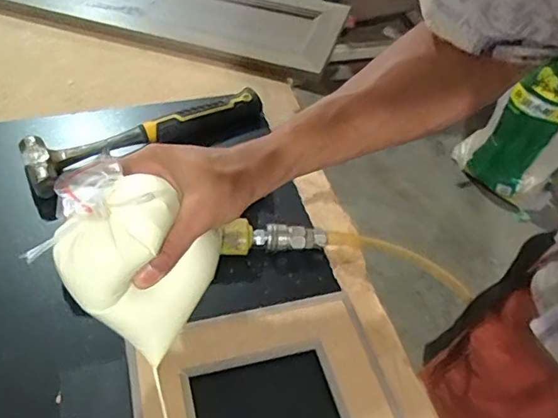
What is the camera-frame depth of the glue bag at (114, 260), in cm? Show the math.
Opposite edges: (64, 197), (198, 304)
True span parallel to the image plane ≈ 11.4 cm
Span in the image = √((198 − 64)² + (304 − 197)²) = 171 px
Focal length ≈ 500 px
Depth = focal length × true span / span in the image = 500 × 11.4 / 171 = 33.3 cm
